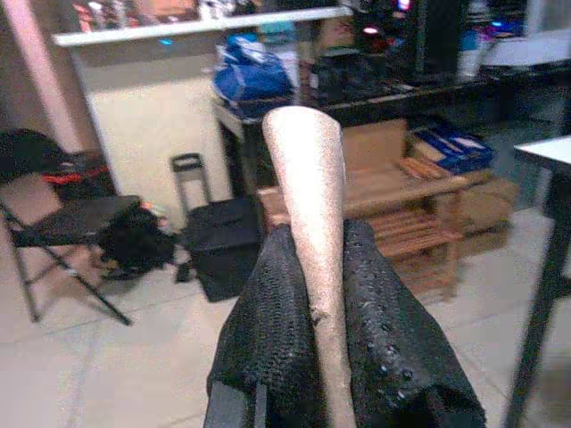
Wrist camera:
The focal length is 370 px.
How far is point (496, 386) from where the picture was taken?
88.2 cm.

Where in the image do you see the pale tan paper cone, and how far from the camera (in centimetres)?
(310, 204), 8.8 cm

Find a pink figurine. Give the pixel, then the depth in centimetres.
Pink figurine not visible.

